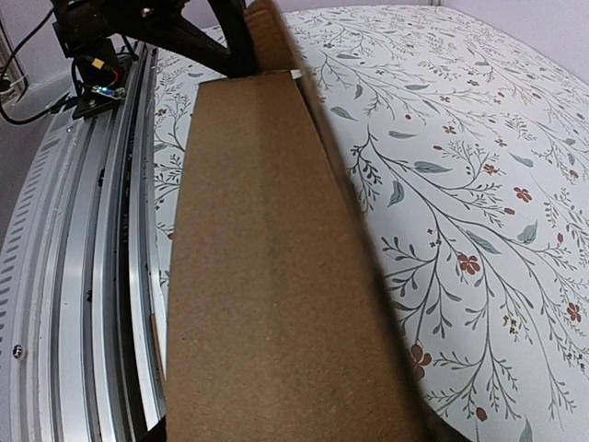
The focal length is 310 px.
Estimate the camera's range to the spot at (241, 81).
I'd estimate 14.7 cm.
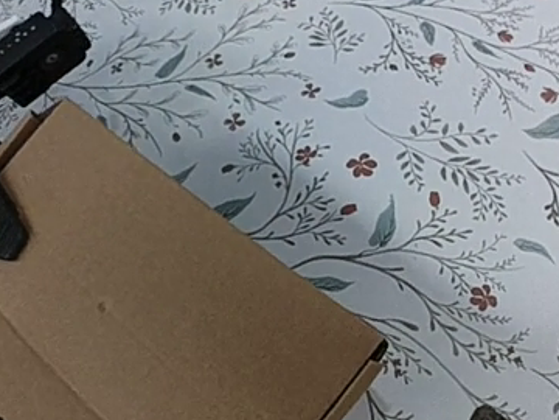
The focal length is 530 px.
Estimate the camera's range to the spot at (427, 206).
I'd estimate 29.0 cm.
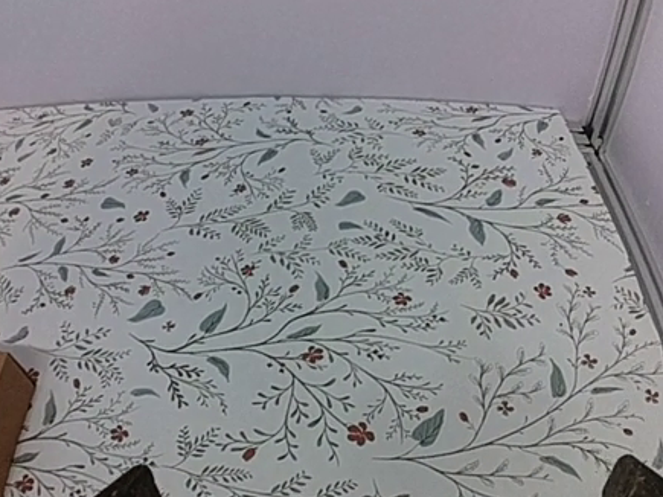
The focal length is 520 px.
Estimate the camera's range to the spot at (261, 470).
I'd estimate 33.8 cm.
